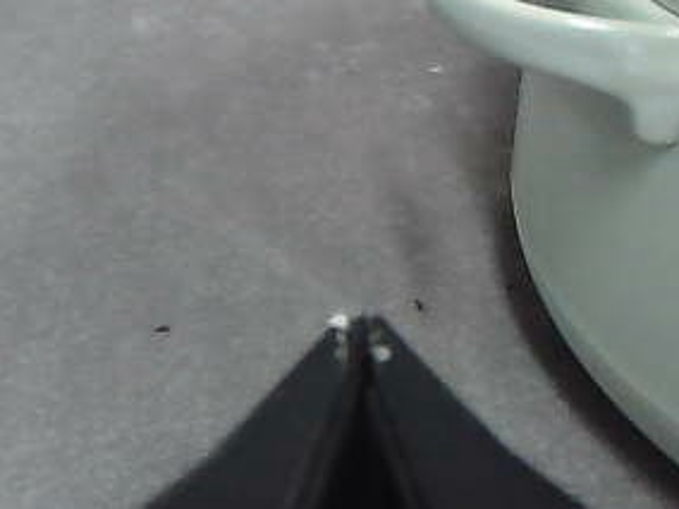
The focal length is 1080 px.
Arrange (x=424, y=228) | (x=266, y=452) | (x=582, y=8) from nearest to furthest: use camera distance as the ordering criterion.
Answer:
(x=266, y=452) < (x=582, y=8) < (x=424, y=228)

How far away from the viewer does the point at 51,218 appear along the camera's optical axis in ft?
1.153

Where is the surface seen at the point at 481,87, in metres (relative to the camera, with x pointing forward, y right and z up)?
(0.401, 0.053, 0.062)

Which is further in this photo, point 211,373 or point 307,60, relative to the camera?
point 307,60

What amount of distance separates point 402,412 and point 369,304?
20.9 cm

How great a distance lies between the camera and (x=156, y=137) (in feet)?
1.262

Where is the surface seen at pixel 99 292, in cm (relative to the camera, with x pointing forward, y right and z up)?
(32.3, -7.0, -1.1)

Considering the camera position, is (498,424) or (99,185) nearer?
(498,424)

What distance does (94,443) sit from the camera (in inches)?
11.04

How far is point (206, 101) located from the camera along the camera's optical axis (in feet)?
1.318

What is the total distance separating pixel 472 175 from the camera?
1.178ft

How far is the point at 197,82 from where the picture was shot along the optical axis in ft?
1.354

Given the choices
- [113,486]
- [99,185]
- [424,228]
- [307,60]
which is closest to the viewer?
[113,486]

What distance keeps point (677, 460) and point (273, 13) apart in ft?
0.904

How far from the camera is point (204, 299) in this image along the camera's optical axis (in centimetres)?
31.9

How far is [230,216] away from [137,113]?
0.074 metres

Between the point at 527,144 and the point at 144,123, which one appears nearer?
the point at 527,144

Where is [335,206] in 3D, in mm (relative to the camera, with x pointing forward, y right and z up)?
(350, -1, 15)

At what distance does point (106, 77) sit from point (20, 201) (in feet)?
0.258

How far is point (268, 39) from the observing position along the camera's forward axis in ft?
1.428

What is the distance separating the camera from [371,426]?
10.9 centimetres

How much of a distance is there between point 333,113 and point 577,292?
0.519ft

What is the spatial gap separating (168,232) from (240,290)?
0.120 ft
